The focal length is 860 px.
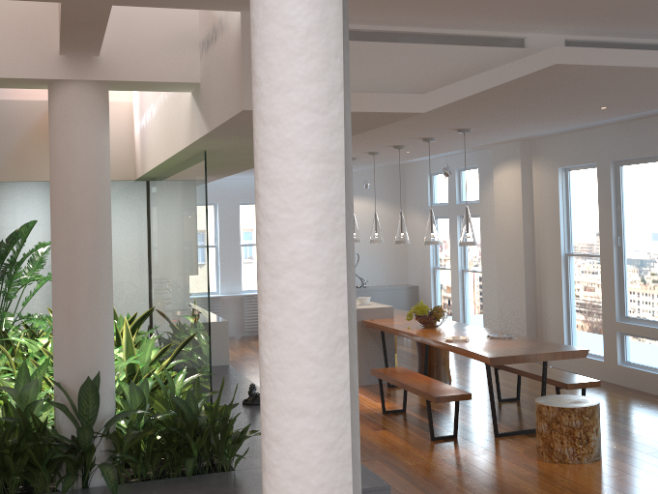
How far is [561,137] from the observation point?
32.0 ft

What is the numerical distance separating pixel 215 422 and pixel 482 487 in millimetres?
1855

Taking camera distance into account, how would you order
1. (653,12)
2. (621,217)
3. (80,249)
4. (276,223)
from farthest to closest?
(621,217) → (80,249) → (653,12) → (276,223)

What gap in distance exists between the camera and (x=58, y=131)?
4.68m

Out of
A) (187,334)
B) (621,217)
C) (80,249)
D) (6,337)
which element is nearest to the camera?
(80,249)

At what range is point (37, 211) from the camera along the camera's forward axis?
344 inches

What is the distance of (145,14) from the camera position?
4.74 m

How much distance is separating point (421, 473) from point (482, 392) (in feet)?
9.55

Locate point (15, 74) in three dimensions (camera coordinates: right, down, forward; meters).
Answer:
(-1.67, -0.92, 4.54)

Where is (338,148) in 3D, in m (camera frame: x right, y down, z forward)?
(0.01, -0.10, 0.88)

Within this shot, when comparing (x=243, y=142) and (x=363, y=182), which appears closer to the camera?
(x=243, y=142)

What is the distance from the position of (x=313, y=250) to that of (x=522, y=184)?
9.86m

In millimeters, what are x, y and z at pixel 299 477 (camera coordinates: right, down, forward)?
(-30, 230, 874)

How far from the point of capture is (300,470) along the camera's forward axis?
873mm

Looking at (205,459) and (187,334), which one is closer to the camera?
(205,459)

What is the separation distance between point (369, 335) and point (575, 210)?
2.78m

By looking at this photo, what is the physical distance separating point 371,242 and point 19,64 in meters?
5.26

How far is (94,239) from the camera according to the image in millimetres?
4710

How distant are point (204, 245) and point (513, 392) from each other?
4.32 meters

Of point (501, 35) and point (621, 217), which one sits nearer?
point (501, 35)

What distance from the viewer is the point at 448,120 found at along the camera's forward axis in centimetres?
655

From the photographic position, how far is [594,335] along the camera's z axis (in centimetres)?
947

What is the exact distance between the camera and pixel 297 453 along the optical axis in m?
0.87
